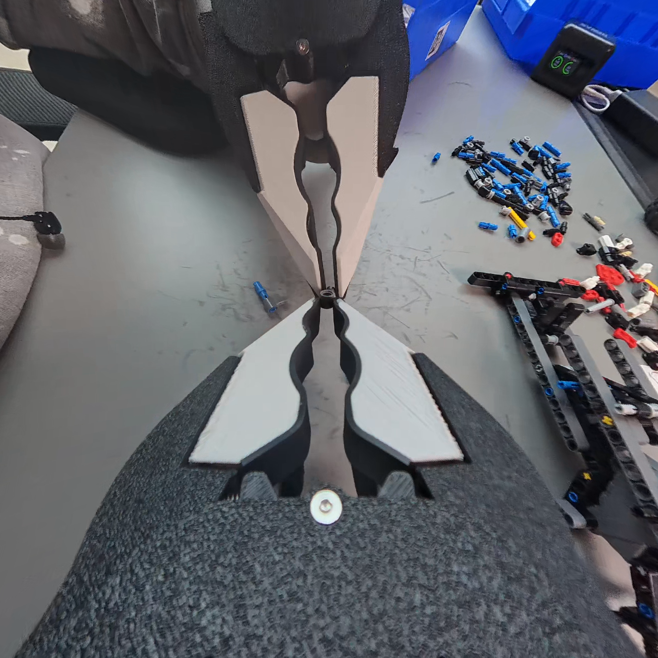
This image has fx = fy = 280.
In camera coordinates, the surface at (76, 184) has a depth of 19.6 centimeters.
Along the camera's viewing axis, the surface at (145, 352) is 15.8 centimeters out.
For the surface at (58, 498) versus the surface at (94, 367), closer to the camera is the surface at (58, 498).
Of the surface at (104, 315) and the surface at (491, 235), the one farther from the camera is the surface at (491, 235).
As the crow flies, the surface at (145, 352) to the surface at (58, 498) is 7.4 centimeters.
The distance between the camera and the surface at (543, 1) comes out to 37.0 centimeters.
